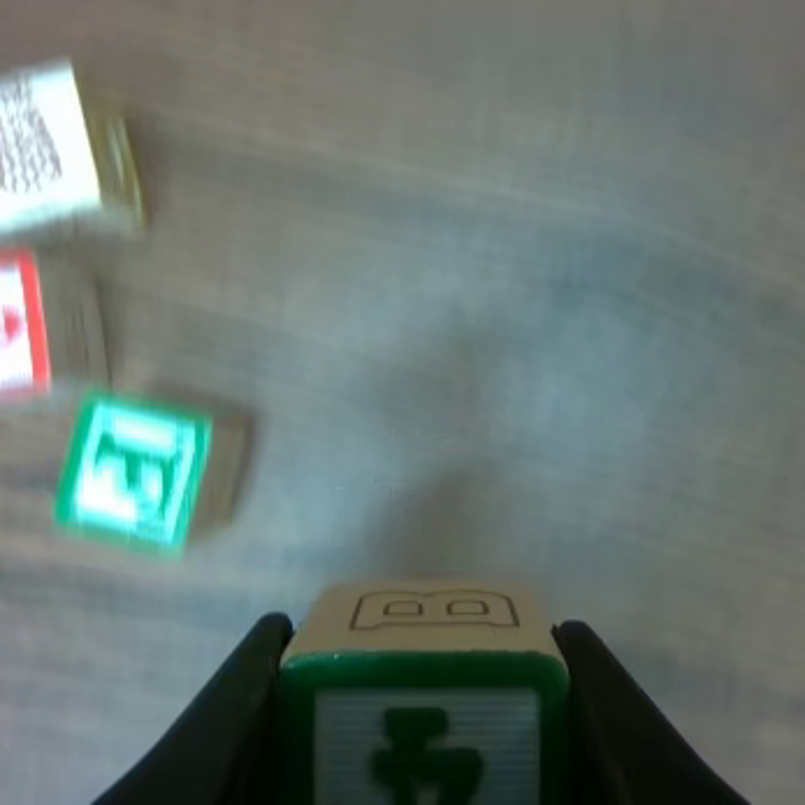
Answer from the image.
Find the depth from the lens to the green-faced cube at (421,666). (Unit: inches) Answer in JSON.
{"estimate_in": 3.1}
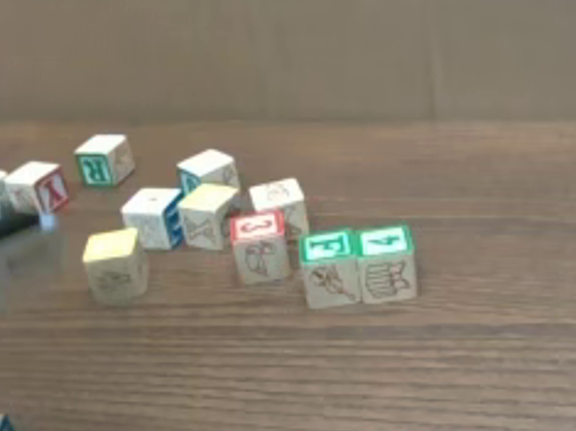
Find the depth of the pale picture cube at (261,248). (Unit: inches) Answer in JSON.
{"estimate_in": 18.0}
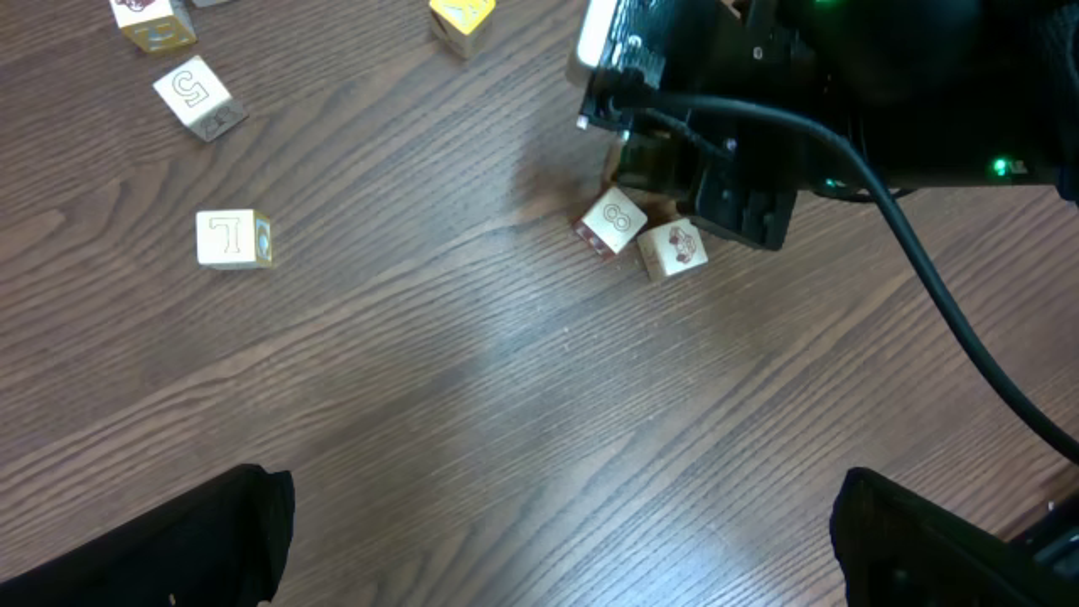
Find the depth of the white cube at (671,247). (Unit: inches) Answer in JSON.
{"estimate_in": 13.2}
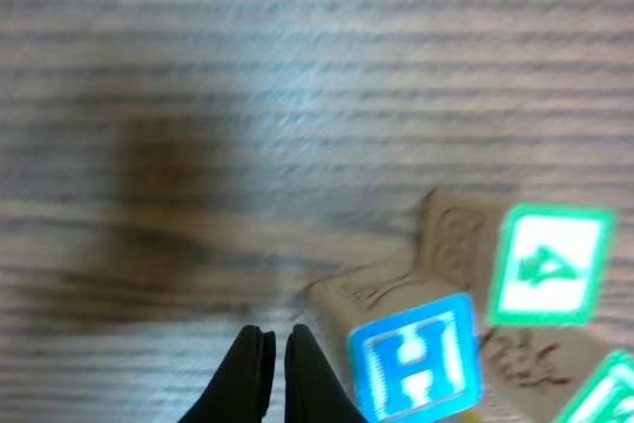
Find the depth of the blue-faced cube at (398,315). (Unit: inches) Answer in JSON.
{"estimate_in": 3.3}
